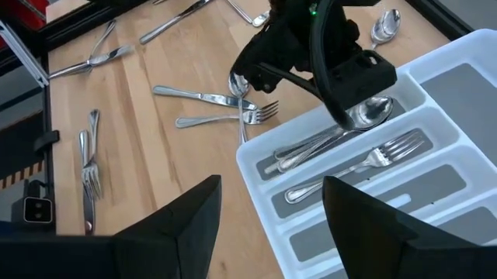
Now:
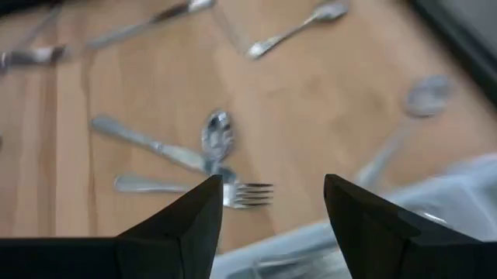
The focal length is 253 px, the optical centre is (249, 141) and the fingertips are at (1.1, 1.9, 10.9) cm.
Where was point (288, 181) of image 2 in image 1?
[288, 96]
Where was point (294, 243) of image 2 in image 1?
[299, 130]
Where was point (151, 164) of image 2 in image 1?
[197, 107]
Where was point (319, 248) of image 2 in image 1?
[323, 132]
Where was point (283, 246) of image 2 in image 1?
[289, 132]
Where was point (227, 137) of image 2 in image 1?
[245, 82]
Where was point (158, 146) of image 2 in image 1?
[200, 96]
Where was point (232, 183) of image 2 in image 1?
[252, 109]
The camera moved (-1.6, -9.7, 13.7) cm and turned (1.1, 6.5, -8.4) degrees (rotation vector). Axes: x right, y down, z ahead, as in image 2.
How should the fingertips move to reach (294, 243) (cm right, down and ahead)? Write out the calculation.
Same point in image 1: (299, 130)
Lens distortion: small
With the camera's turn undone = (299, 130) rotated by (-1.1, -6.5, 8.4) degrees = (270, 140)
Shift in y = 140 − 243 = -103 px
Pixels from centre = 140 − 141 = -1 px
Depth = (focal length × move down − pixels from centre × move ahead) / shift = (253 × (-9.7) − (-1) × 13.7) / (-103) = (-2454.1 − (-13.7)) / (-103) = -2440.4 / (-103) = 23.7 cm
Right of the camera = (x − centre x) × depth / focal length = (294 − 249) × 23.7 / 253 = 4.2 cm
Down from the camera = (y − centre y) × depth / focal length = (243 − 141) × 23.7 / 253 = 9.6 cm
Offset = (right, down, depth) − fingertips = (4.2, 9.6, 23.7) − (1.1, 1.9, 10.9) = (3.1, 7.7, 12.8) cm
Between the fingers? no
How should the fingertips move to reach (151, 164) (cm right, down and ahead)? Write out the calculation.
Same point in image 1: (197, 107)
Lens distortion: small
With the camera's turn undone = (197, 107) rotated by (-1.1, -6.5, 8.4) degrees = (172, 101)
Shift in y = 101 − 164 = -63 px
Pixels from centre = 101 − 141 = -40 px
Depth = (focal length × move down − pixels from centre × move ahead) / shift = (253 × (-9.7) − (-40) × 13.7) / (-63) = (-2454.1 − (-548)) / (-63) = -1906.1 / (-63) = 30.3 cm
Right of the camera = (x − centre x) × depth / focal length = (151 − 249) × 30.3 / 253 = -11.7 cm
Down from the camera = (y − centre y) × depth / focal length = (164 − 141) × 30.3 / 253 = 2.8 cm
Offset = (right, down, depth) − fingertips = (-11.7, 2.8, 30.3) − (1.1, 1.9, 10.9) = (-12.8, 0.9, 19.4) cm
Between the fingers? no
